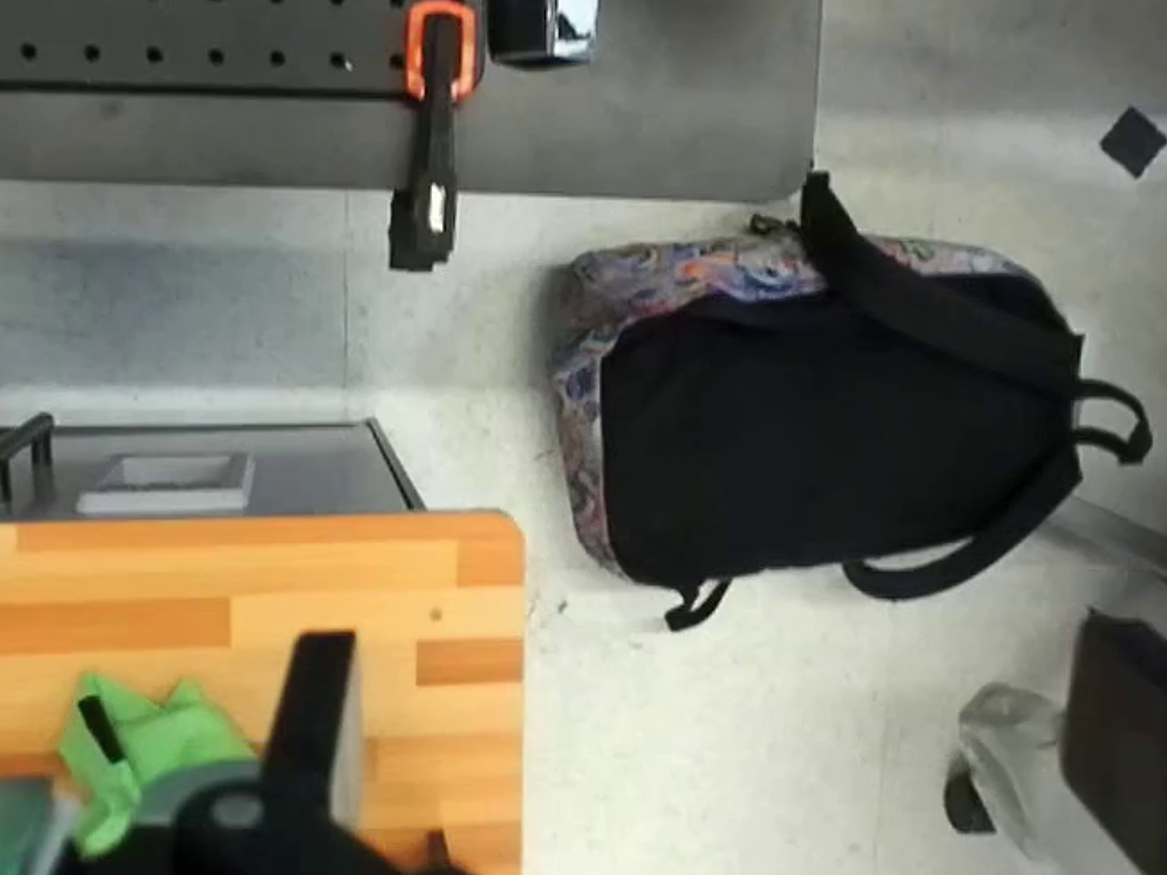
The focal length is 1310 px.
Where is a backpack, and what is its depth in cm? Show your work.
Position in the image: (821, 388)
Edges: (568, 491), (1063, 317)
Size in the image = √((1063 - 568)² + (491 - 317)²) = 525 px
Physical size ≈ 45.1 cm
Depth = focal length · physical size / size in the image = 1310 · 45.1 / 525 = 112.5 cm
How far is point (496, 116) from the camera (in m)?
0.64
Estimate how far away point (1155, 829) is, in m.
0.14
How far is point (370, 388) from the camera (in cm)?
128.9
